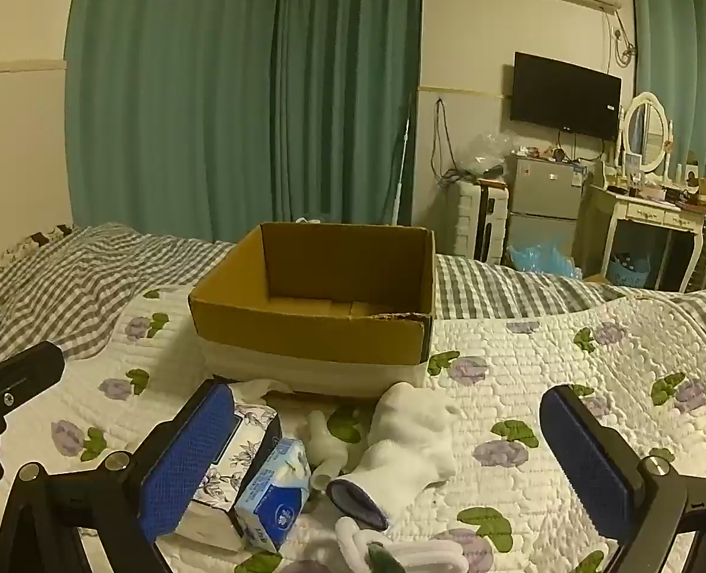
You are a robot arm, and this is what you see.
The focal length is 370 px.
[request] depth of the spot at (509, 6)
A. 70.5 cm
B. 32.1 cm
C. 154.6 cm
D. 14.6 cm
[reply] C.
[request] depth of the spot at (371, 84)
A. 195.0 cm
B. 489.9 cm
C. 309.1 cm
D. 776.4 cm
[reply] A.
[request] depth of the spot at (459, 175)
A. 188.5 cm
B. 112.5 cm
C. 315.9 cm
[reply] A.
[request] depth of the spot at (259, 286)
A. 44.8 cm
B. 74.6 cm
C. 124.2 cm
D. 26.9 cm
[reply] A.
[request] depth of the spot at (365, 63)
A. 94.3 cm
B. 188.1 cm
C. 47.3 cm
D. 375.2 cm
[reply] B.
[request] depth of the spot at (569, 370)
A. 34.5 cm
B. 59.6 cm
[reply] A.
